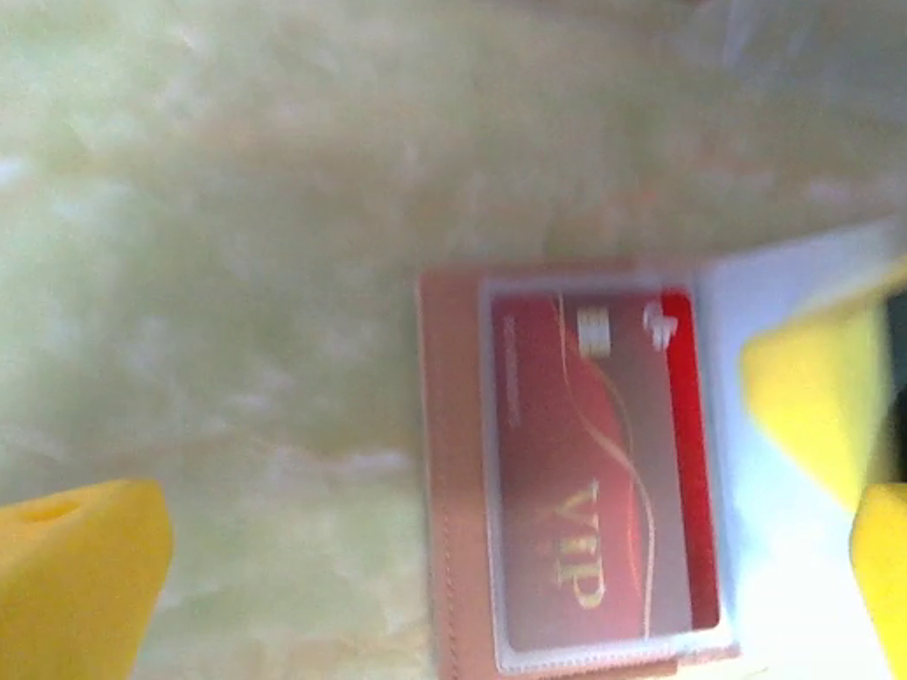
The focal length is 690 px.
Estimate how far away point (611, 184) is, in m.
0.198
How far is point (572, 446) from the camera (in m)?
0.176
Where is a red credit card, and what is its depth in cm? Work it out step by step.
Location: (600, 526)
Endpoints: (579, 290), (609, 643)
Size in the image = √((609 − 579)² + (643 − 290)²) = 354 px
Physical size ≈ 8.9 cm
Depth = focal length × physical size ÷ size in the image = 690 × 8.9 ÷ 354 = 17.3 cm
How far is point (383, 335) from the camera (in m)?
0.180
